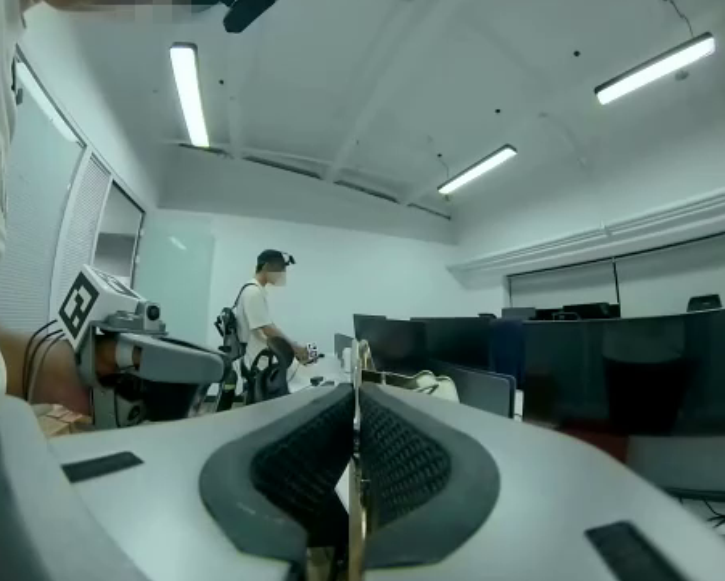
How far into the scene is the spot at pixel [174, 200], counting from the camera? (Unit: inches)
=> Roughly 104.8 in.
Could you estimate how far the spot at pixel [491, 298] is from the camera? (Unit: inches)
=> Roughly 162.8 in.
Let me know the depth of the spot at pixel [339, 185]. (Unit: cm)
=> Roughly 381.7 cm.
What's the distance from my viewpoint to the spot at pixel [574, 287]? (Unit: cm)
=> Roughly 292.6 cm.
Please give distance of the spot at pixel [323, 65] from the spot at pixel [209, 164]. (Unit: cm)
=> Roughly 221.9 cm.
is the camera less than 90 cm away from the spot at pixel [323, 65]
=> No.
